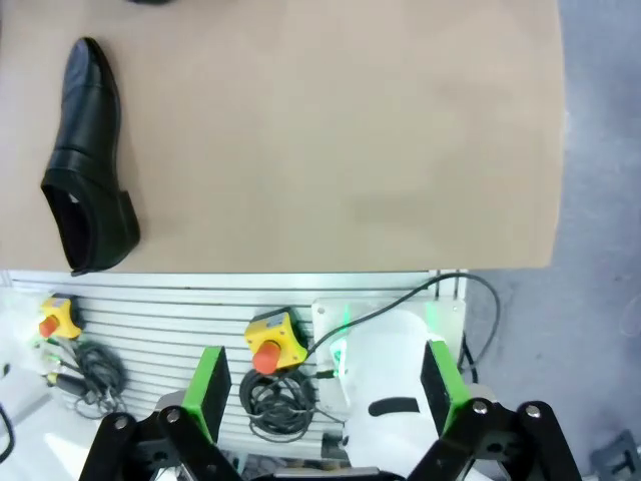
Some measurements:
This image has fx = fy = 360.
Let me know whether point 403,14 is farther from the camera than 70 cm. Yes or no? no
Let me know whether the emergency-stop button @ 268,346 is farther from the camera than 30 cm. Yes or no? yes
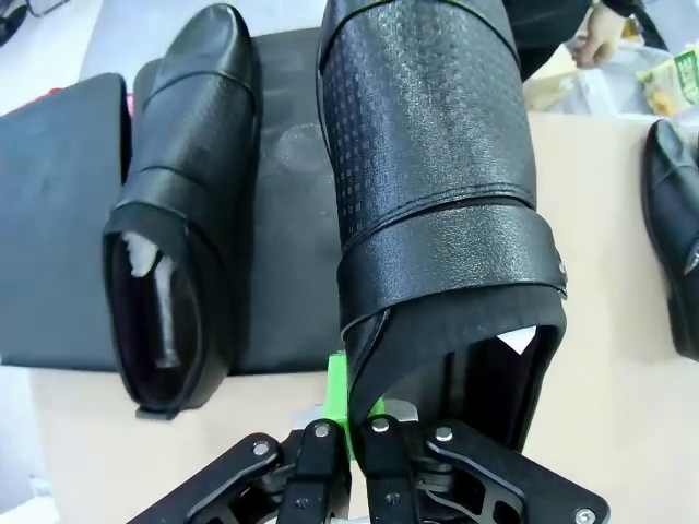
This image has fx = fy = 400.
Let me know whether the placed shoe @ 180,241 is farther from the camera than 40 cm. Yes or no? no
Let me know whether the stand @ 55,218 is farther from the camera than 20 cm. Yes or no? yes
